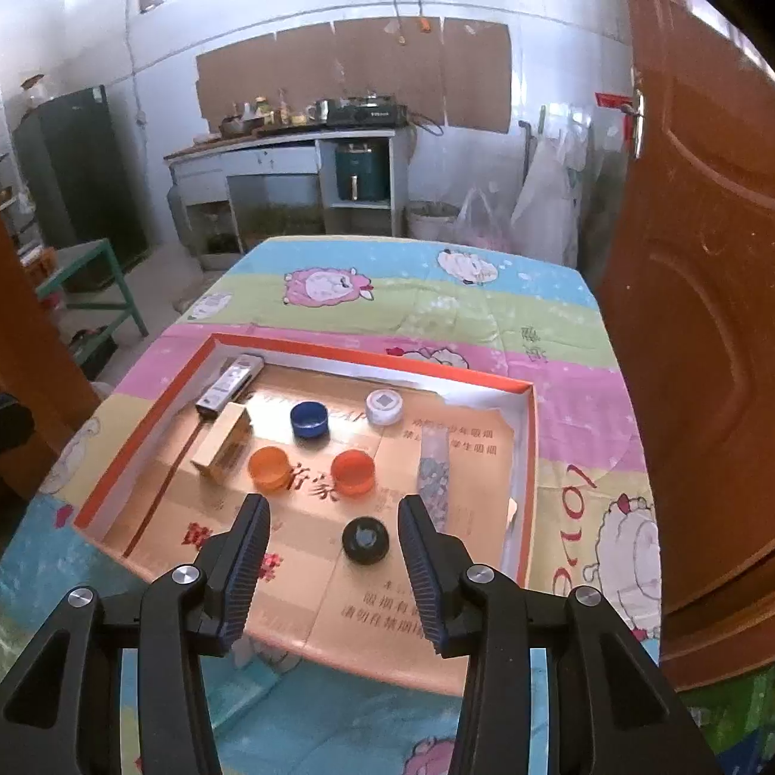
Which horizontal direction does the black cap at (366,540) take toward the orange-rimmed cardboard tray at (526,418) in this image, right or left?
right
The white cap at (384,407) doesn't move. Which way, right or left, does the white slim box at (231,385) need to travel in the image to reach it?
right
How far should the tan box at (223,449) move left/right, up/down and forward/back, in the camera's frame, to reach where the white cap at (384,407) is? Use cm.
right: 12.2 cm, up: 3.1 cm, forward: 1.8 cm
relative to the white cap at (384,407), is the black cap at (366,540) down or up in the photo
down
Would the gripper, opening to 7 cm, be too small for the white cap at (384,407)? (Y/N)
N
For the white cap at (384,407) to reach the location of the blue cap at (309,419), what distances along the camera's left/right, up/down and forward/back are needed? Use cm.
left: 5.8 cm, down: 0.9 cm, back: 0.3 cm
